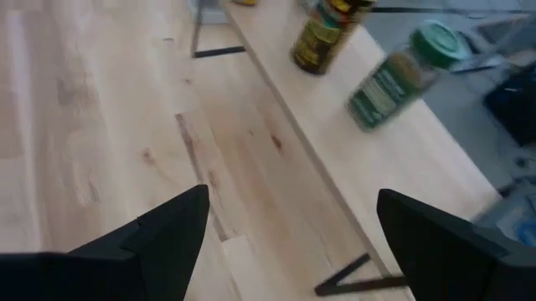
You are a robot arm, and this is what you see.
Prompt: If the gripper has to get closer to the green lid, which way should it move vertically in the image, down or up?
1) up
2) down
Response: 1) up

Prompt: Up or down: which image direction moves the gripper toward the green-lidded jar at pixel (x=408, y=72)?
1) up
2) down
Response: 1) up

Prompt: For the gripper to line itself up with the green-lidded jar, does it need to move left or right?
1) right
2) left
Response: 1) right

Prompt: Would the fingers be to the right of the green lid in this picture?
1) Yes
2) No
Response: 2) No

